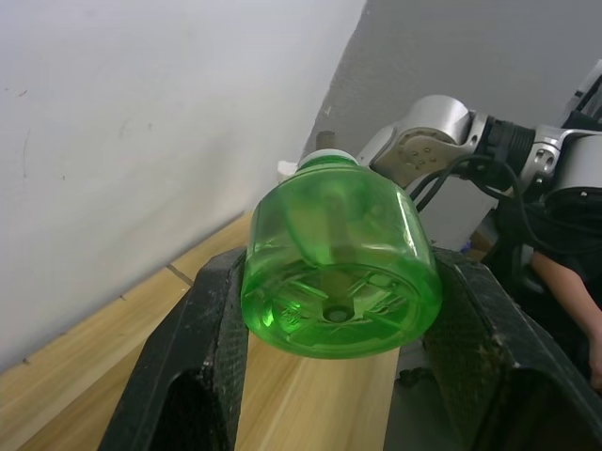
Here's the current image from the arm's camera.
Q: Which of these two is further from the camera: the spot at (55, 146), the green bottle at (340, 265)? Return JSON.
A: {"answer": "spot at (55, 146)"}
Q: what is distance of the spot at (75, 191) to the camera
I need it in inches. Return JSON.
A: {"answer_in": 10.4}
Q: What distance is the spot at (134, 124) from the camera at in inches? Return JSON.
A: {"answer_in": 11.2}
